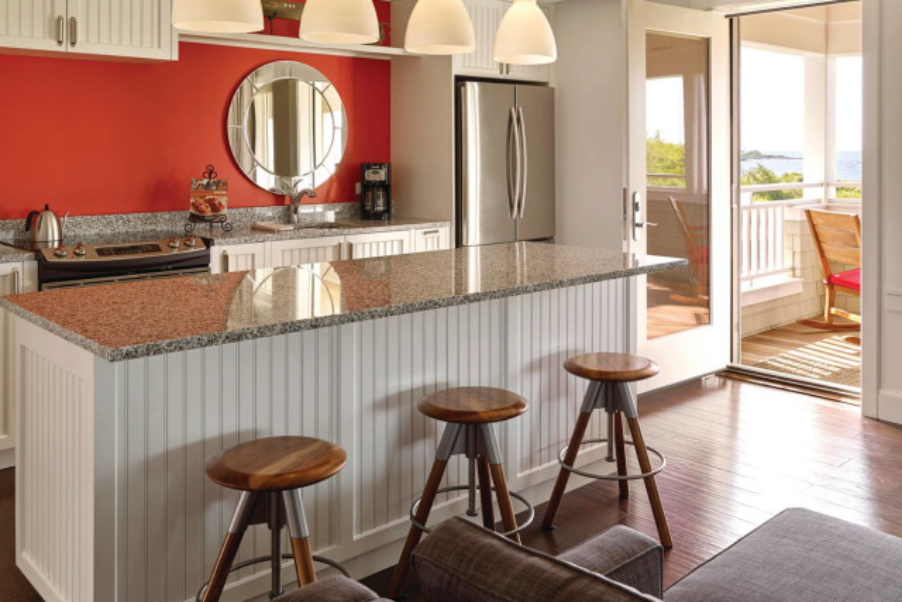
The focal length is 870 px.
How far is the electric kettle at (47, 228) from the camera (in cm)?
405.5
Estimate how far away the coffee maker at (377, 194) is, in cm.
550.0
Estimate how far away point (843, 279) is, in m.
6.56
